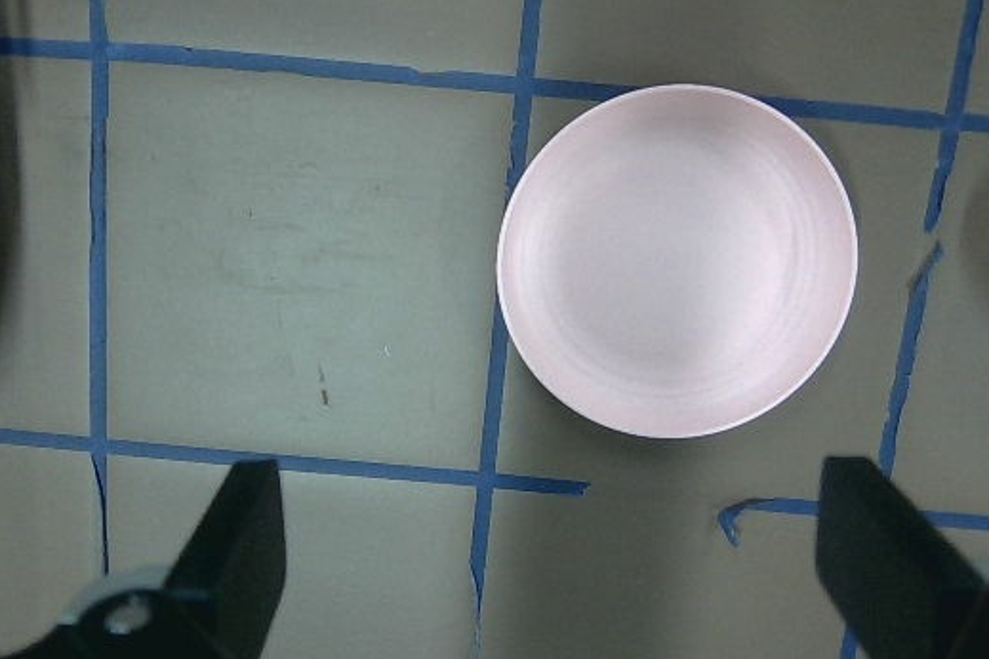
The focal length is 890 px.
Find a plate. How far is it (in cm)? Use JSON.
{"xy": [679, 239], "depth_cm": 50.7}
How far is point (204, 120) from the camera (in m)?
0.50
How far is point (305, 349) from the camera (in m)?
0.53
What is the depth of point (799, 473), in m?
0.54
